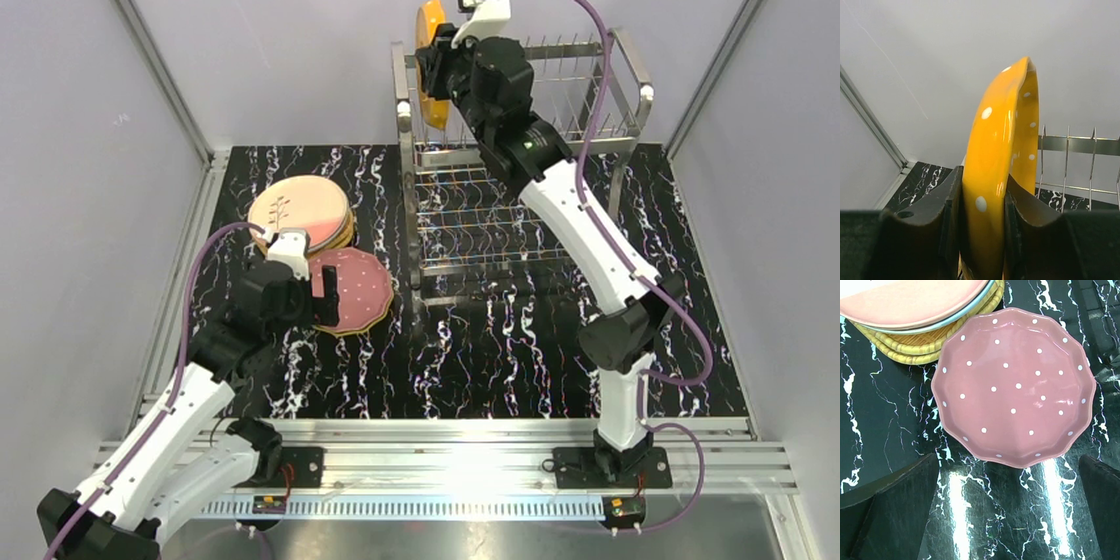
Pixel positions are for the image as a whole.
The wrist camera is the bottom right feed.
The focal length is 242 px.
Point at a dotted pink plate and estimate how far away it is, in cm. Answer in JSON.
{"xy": [1014, 385], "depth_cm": 30.1}
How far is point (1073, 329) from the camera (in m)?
0.346
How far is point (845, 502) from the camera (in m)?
0.076
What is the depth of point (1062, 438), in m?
0.295
